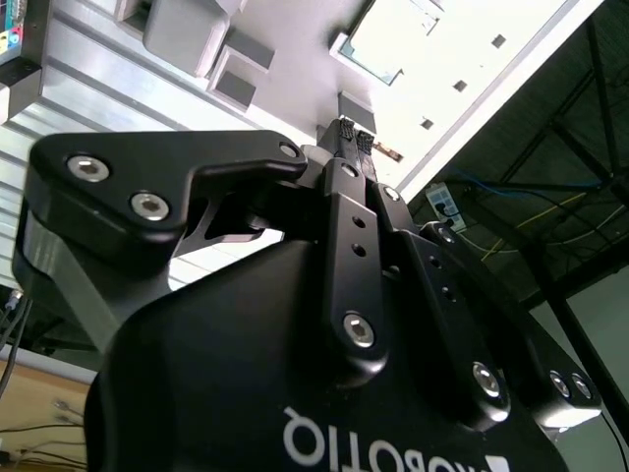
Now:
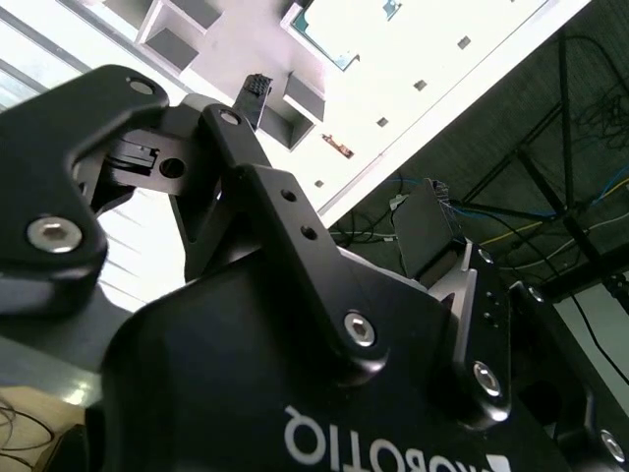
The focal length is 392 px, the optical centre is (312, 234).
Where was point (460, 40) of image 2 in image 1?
[494, 39]
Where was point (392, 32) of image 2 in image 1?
[432, 45]
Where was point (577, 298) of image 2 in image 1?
out of view
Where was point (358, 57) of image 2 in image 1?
[401, 71]
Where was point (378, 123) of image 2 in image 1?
[423, 125]
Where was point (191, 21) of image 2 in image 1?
[254, 64]
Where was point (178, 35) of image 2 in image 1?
[237, 75]
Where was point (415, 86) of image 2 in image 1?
[455, 86]
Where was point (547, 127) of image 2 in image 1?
[581, 95]
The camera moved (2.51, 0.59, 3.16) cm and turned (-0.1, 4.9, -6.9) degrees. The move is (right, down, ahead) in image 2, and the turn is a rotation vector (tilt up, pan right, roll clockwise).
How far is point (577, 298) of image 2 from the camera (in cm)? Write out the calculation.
Match in image 1: out of view, so can't triangulate
Estimated depth ≈ 129.0 cm
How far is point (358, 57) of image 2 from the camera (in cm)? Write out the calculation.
Match in image 1: (401, 71)
Lens distortion: small
Corrected for the turn = (401, 71) rotated by (0.1, -4.9, 6.9) degrees = (385, 83)
Shift in x = 385 - 358 = 27 px
Pixels from centre = 385 - 312 = 73 px
Depth = (focal length × move right - pixels from centre × move ahead) / shift = (392 × 2.51 - 73 × 3.16) / 27 = (983.92 - 230.68) / 27 = 753.24 / 27 = 27.9 cm
